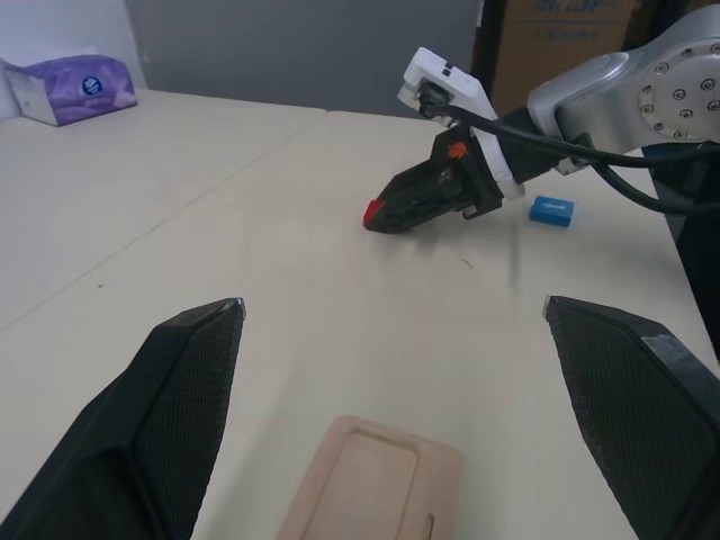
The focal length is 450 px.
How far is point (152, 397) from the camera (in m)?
0.063
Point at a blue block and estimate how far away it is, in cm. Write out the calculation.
Position in the image: (551, 210)
Opposite edges: (532, 207), (572, 215)
Size in the image = √((572 − 532)² + (215 − 207)²) = 41 px
Actual size ≈ 3.1 cm
Depth = focal length × actual size / size in the image = 450 × 3.1 / 41 = 34.0 cm
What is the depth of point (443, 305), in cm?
27.3
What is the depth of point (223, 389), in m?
0.090
